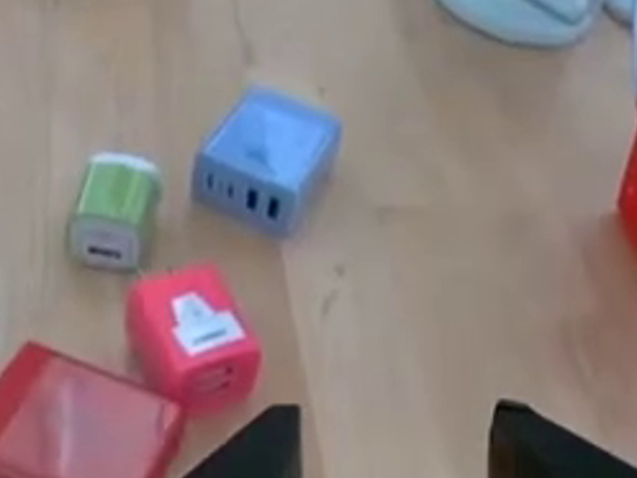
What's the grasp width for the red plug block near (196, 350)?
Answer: 1.4 inches
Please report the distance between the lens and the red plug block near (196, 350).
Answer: 10.1 inches
